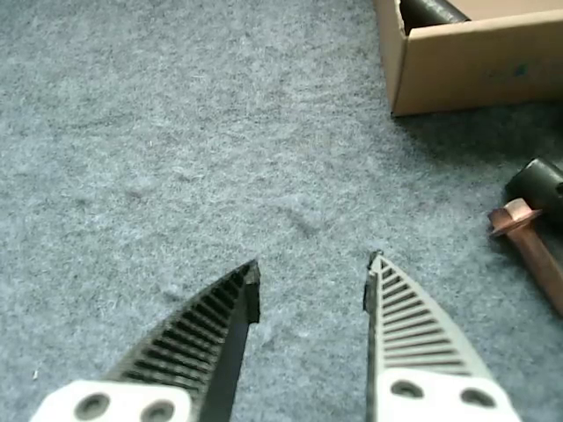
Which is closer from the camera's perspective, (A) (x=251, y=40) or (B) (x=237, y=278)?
(B) (x=237, y=278)

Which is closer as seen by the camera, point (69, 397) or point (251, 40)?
point (69, 397)

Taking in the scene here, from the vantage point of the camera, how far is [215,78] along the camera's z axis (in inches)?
8.21

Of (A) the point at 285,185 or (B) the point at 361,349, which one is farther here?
(A) the point at 285,185

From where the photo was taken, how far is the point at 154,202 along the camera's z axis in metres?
0.19

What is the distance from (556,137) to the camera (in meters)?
0.17

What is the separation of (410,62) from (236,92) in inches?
3.56

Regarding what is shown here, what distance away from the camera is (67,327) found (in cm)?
17.7

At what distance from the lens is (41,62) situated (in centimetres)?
23.4

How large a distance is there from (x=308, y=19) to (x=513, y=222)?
5.62 inches

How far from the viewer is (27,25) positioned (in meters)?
0.25

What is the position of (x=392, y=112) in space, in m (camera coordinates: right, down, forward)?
(0.051, -0.044, 0.180)

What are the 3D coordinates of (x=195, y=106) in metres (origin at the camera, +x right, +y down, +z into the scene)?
(-0.044, -0.053, 0.205)

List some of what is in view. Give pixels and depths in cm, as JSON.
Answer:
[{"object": "bolt", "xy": [531, 245], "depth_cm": 14.7}]

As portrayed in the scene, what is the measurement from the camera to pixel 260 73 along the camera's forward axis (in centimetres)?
20.5

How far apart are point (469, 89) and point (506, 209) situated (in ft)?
0.17

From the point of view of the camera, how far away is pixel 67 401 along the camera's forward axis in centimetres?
7.3

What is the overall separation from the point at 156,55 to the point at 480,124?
0.558 feet
